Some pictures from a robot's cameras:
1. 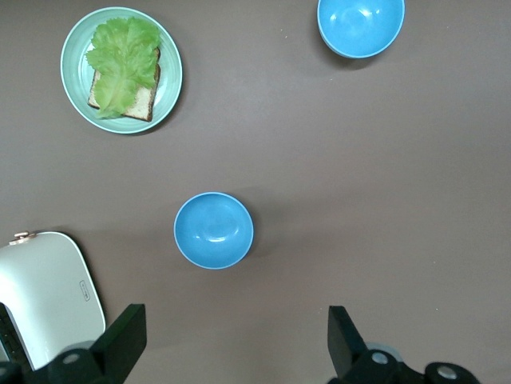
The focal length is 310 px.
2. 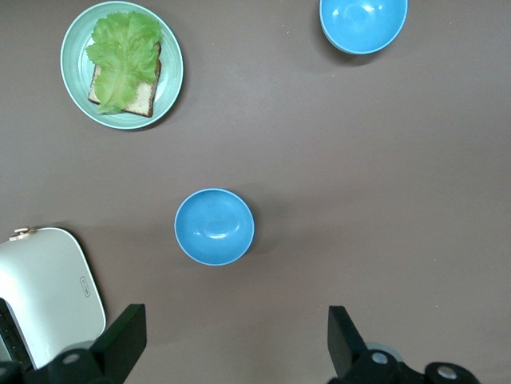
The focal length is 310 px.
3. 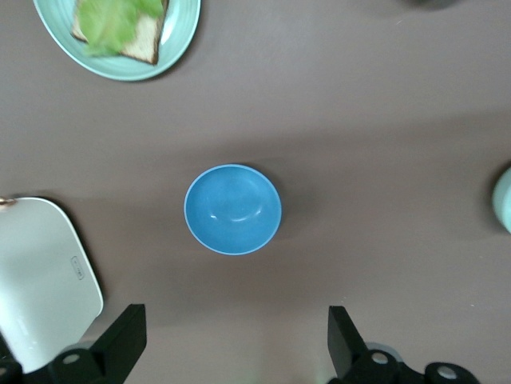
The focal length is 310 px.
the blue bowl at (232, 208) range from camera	47.3 centimeters.
